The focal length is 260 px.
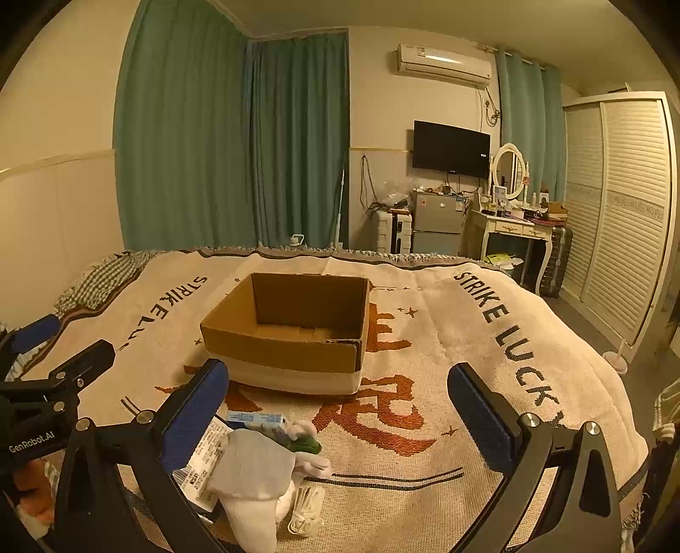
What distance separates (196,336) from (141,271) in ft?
1.648

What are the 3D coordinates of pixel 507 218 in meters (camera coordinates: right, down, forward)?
(1.352, -0.539, 1.747)

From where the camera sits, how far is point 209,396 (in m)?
0.086

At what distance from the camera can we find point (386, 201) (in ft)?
6.164

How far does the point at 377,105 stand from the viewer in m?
1.866

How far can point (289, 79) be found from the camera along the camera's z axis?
1.836 metres

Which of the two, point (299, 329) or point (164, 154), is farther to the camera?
point (164, 154)

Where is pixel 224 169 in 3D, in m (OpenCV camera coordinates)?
(-0.876, -0.882, 1.721)

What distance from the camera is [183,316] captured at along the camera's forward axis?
50.0 cm

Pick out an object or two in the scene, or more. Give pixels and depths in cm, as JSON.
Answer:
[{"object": "cardboard box", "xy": [293, 331], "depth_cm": 48.1}]

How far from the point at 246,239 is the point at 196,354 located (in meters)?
1.974

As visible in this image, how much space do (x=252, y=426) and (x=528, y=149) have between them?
2.771 m

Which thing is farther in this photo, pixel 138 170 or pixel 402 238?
pixel 402 238

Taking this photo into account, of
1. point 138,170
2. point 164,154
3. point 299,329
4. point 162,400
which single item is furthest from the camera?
point 164,154

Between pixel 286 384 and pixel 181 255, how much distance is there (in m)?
0.692

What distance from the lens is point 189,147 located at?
4.135ft

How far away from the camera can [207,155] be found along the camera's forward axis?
4.828 feet

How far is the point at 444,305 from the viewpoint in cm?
49.5
